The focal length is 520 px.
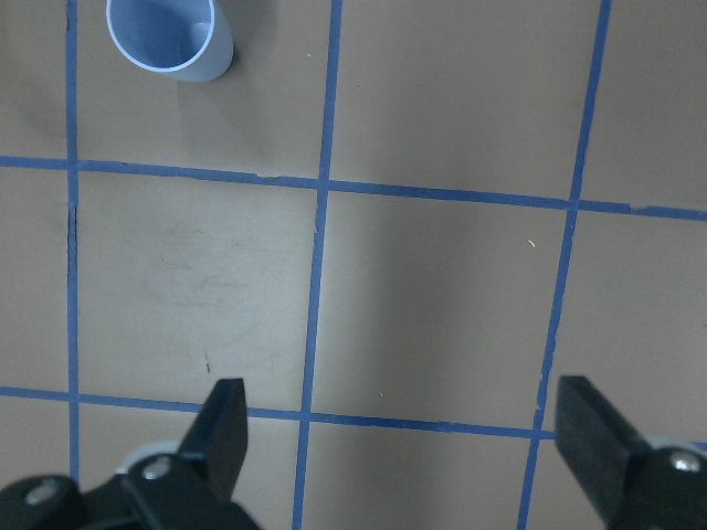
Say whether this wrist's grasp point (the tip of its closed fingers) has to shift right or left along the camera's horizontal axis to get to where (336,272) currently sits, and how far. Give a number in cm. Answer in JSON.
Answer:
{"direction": "left", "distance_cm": 3.7}

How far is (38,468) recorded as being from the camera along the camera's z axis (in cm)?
54.1

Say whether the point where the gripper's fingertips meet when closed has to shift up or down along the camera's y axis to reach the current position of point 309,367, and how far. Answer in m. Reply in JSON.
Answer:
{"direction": "down", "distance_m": 0.066}

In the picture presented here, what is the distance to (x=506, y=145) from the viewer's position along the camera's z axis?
1.575 ft

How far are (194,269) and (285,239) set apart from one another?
0.308 feet

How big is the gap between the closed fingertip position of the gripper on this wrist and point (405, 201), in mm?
346

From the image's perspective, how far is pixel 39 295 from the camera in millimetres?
508

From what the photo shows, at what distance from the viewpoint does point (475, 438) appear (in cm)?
53.2

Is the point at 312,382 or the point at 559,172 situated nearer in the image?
the point at 559,172

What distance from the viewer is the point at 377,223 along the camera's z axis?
494 mm

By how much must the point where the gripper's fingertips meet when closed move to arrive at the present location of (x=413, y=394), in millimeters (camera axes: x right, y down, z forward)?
(40, 95, 365)

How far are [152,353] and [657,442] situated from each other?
0.524 metres

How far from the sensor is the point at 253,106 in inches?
18.73

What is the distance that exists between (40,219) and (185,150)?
0.157 metres

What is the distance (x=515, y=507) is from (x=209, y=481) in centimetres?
52.3

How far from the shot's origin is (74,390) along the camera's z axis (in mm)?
526

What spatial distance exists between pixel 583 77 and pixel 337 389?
377 mm

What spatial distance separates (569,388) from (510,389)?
1.347 feet

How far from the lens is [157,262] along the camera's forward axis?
0.502m

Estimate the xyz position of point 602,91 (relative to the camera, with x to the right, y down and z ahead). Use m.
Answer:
(0.219, -0.158, 0.471)

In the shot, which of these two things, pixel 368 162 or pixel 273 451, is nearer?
pixel 368 162

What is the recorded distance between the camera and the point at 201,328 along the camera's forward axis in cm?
51.3

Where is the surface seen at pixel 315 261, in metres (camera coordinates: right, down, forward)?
(-0.046, -0.002, 0.500)

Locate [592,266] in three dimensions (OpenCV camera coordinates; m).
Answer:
(0.223, 0.003, 0.500)

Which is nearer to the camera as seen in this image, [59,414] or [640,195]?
[640,195]
